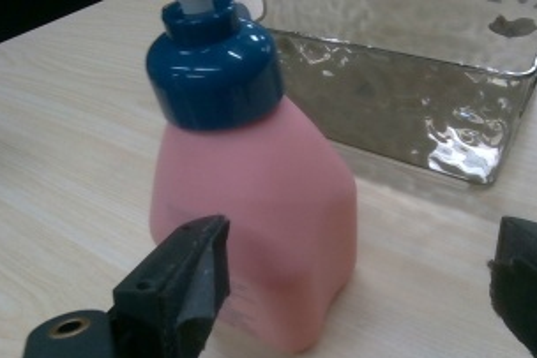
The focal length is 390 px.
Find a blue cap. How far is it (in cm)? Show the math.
Pixel: (211, 62)
Opposite edges: (148, 76), (275, 51)
Span in pixels = sqrt((275 - 148)**2 + (76 - 51)**2) = 129 px
Physical span ~ 3.6 cm
Depth = focal length * physical span / span in pixels = 390 * 3.6 / 129 = 10.9 cm
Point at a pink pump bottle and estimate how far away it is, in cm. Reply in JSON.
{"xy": [251, 166], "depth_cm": 11.8}
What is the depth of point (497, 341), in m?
0.178
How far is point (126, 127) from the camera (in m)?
0.323
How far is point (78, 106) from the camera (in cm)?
35.3
